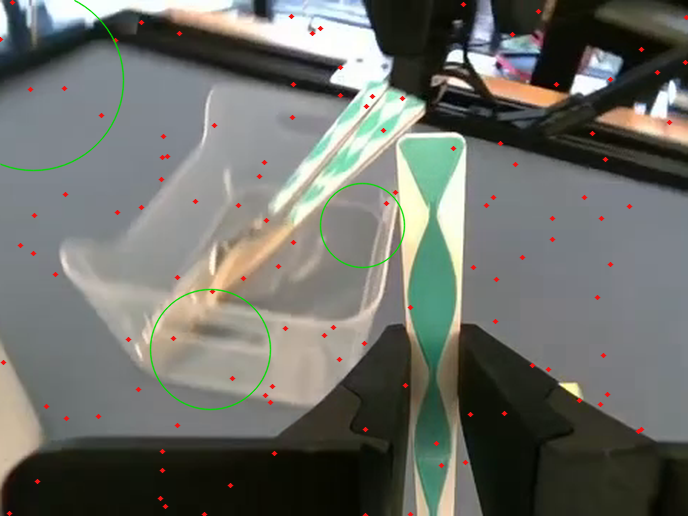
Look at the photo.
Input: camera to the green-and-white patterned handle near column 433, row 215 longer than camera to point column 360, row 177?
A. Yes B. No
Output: B.
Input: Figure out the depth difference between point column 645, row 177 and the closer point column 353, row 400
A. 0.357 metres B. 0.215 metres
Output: A.
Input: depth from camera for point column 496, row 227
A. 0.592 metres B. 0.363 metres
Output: B.
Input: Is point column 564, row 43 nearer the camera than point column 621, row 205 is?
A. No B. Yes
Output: A.
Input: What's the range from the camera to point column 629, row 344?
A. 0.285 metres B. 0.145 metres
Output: A.
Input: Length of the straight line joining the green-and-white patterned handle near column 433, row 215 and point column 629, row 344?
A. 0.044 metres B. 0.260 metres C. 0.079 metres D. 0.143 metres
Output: B.
